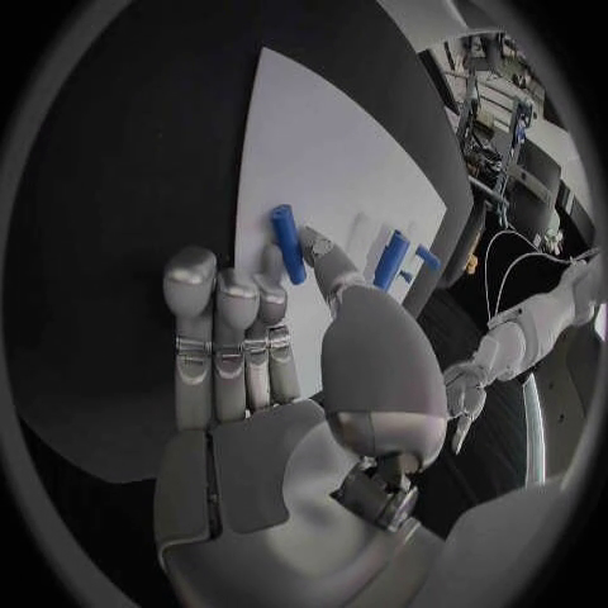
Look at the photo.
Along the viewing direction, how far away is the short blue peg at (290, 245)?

roughly 0.115 meters

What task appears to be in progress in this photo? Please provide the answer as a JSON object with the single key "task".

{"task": "grasping an object on a tabletop with a robotic hand"}

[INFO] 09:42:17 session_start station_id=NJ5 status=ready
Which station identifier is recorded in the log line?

NJ5

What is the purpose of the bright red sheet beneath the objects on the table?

The sheet beneath the objects is white or pale grey rather than bright red, and its purpose is not evident.

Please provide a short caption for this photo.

Robotic hand reaching over a work surface

